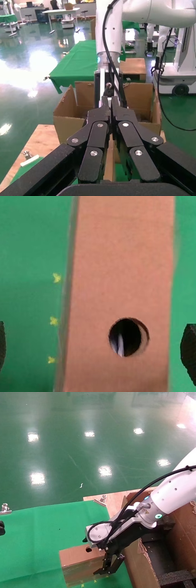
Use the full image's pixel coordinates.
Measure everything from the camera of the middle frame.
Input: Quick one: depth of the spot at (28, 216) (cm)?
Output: 38.4 centimeters
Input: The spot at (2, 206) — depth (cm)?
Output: 38.4 centimeters
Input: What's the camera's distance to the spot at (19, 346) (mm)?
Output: 351 millimeters
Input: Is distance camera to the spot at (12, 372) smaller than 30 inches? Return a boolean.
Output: true
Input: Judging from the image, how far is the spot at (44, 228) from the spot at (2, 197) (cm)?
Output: 7.5 centimeters
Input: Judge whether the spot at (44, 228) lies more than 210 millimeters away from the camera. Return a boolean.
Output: true
